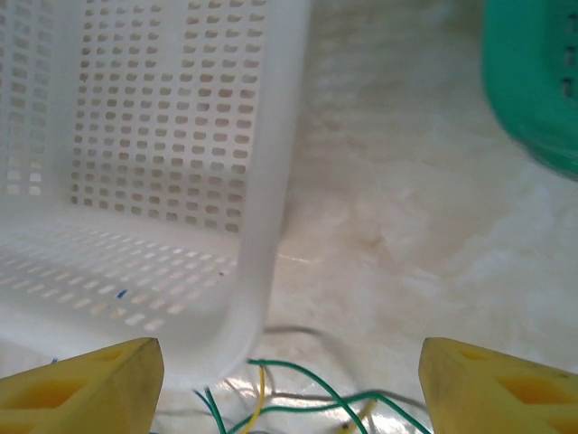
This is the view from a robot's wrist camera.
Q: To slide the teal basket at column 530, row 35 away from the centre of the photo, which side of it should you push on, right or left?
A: left
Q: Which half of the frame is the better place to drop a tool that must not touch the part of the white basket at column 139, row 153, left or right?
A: right
